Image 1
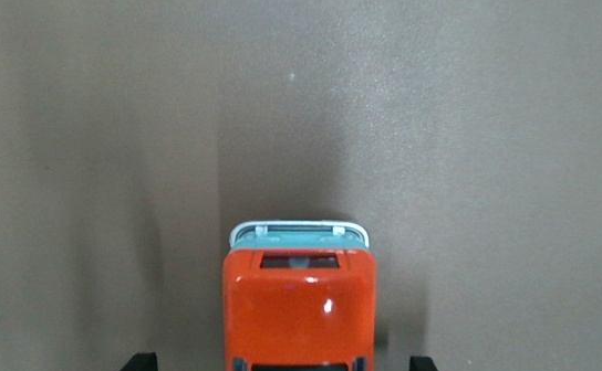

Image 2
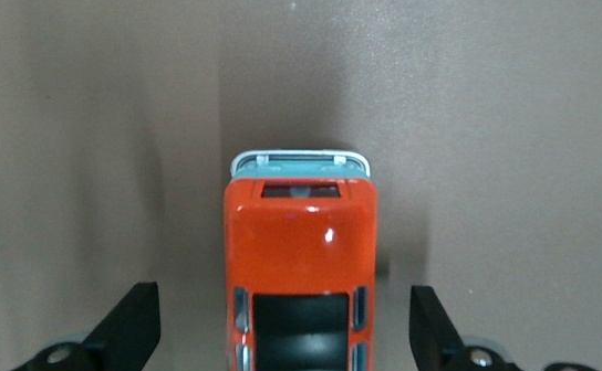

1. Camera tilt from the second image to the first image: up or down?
up
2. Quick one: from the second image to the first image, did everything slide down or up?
down
